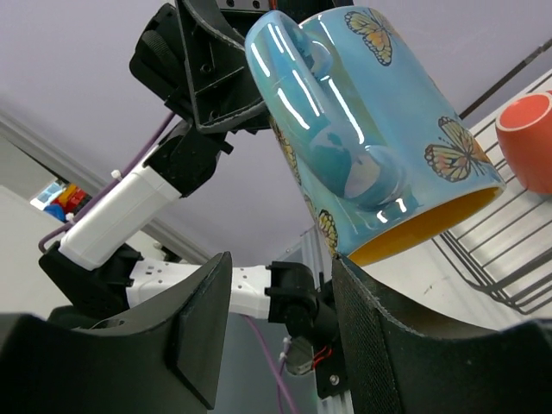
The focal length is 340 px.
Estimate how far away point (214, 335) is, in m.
0.109
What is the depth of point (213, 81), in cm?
21.5
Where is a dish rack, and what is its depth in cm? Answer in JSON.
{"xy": [498, 250], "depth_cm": 43.4}
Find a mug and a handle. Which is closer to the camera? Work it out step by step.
Mug: pixel (523, 124), depth ≈ 36.6 cm
Handle: pixel (290, 64), depth ≈ 11.2 cm
Depths: 11.2 < 36.6
Closer: handle
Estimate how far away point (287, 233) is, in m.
0.802
